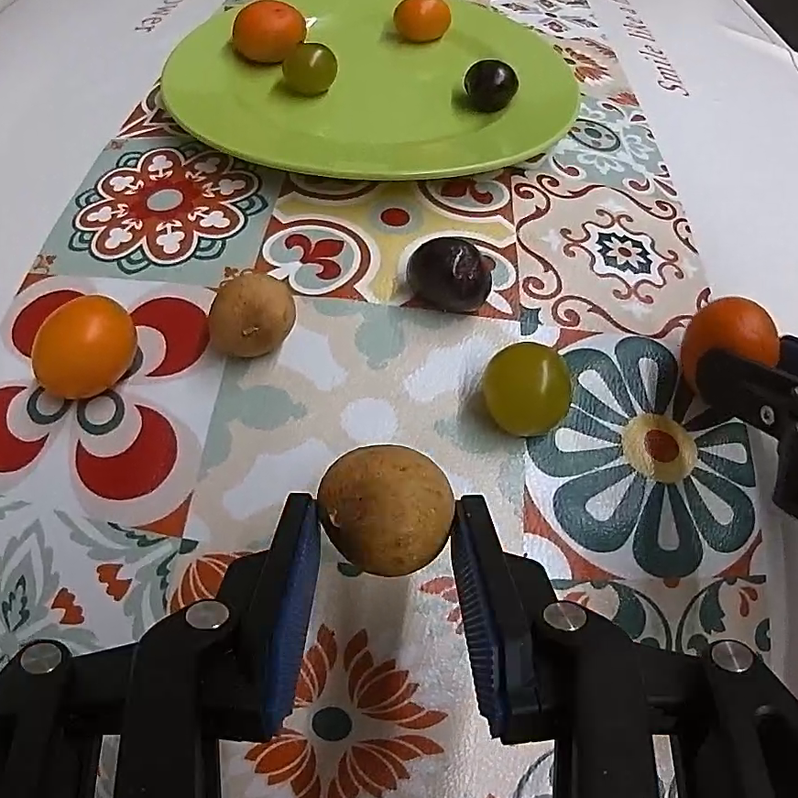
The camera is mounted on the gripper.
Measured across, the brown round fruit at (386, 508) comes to 2.7 cm.
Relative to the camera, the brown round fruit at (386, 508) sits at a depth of 10.4 cm.
